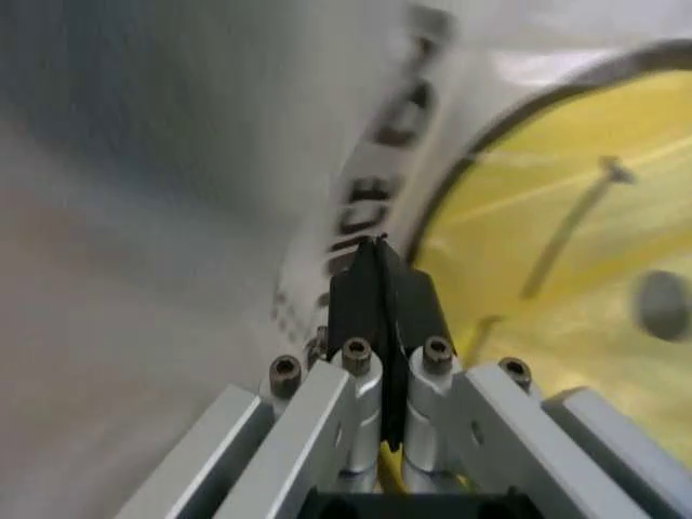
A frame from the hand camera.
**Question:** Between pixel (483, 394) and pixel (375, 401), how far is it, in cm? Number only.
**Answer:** 2.9

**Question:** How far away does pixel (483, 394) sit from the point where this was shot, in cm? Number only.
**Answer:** 7.1

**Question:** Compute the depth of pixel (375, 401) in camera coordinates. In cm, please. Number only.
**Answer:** 9.0

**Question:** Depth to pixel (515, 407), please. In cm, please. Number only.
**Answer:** 6.8

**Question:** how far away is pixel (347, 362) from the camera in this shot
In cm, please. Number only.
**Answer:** 9.1

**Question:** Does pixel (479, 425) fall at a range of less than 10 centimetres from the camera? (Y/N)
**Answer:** Y

